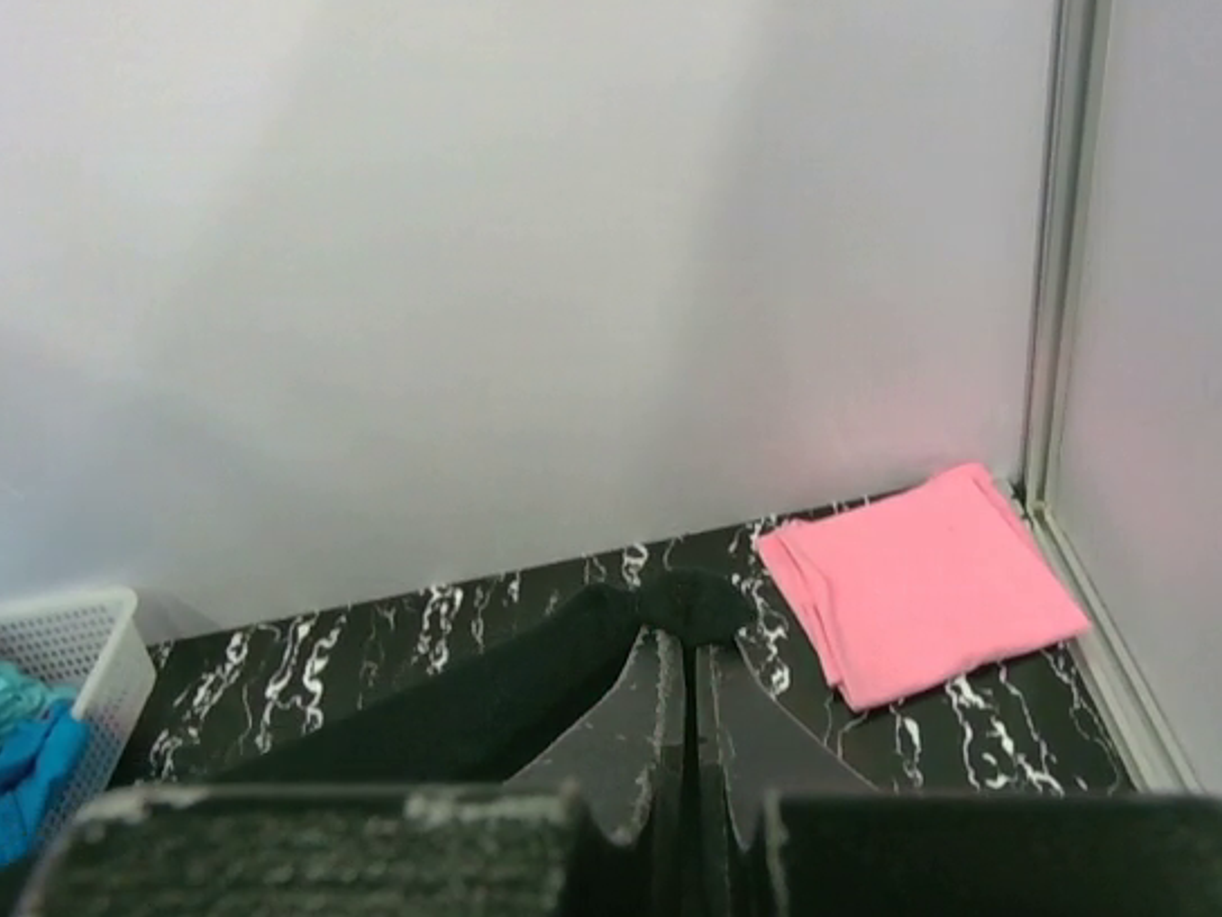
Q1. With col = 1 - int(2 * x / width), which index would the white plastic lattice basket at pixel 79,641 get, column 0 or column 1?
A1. column 1

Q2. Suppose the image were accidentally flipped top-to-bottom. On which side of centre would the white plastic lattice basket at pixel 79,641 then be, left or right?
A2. left

